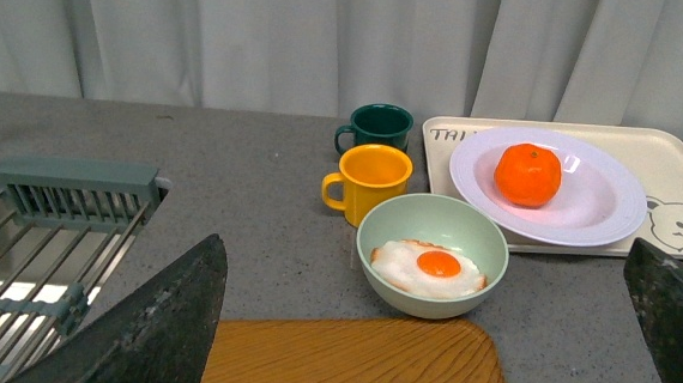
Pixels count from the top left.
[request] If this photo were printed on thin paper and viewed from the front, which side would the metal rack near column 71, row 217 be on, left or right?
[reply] Left.
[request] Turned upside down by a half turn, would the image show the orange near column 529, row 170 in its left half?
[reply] Yes.
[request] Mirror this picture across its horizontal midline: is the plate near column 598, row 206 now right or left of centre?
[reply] Right.
